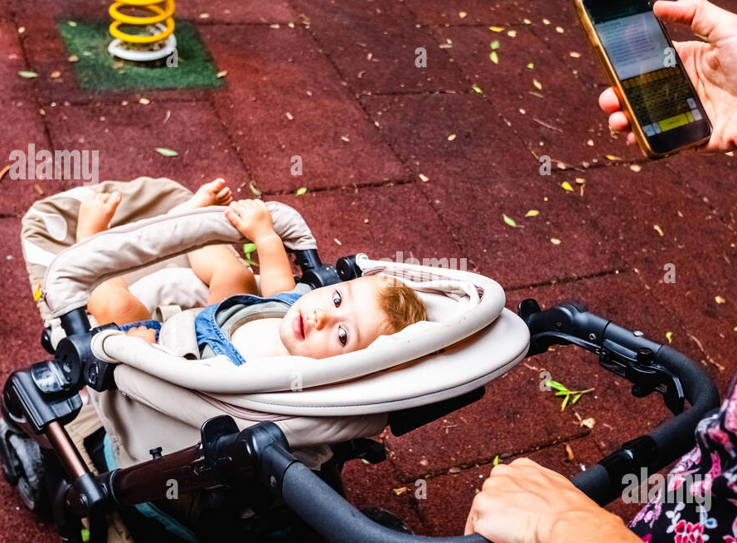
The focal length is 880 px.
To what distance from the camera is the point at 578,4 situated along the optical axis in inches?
71.7

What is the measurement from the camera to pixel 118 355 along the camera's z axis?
1.80m

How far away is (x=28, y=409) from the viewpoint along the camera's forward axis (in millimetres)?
1982

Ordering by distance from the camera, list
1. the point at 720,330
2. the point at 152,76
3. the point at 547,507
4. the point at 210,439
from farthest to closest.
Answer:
the point at 152,76 → the point at 720,330 → the point at 210,439 → the point at 547,507

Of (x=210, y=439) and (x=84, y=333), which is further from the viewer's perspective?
(x=84, y=333)

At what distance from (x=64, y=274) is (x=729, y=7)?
247 inches

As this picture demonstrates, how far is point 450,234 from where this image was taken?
4.09 m

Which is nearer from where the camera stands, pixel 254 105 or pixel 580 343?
pixel 580 343

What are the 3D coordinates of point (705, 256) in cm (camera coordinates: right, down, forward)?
(169, -8, 431)

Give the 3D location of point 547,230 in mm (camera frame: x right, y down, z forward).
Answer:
(871, -199, 4238)

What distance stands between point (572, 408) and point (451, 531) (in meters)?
0.82

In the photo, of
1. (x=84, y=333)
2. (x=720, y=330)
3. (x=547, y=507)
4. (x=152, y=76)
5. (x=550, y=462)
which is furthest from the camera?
(x=152, y=76)

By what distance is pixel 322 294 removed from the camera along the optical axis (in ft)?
6.88

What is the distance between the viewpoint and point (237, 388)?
1.66 meters

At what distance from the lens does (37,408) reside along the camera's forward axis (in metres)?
1.98

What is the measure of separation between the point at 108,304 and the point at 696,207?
339 centimetres

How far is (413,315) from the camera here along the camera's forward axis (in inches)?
81.8

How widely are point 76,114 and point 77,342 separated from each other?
8.56ft

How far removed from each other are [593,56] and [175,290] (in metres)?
4.05

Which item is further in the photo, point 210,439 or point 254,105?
point 254,105

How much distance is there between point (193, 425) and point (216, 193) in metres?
0.82

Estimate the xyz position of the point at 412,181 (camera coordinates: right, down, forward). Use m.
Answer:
(0.22, -0.44, 4.36)

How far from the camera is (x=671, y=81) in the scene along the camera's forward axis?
186cm
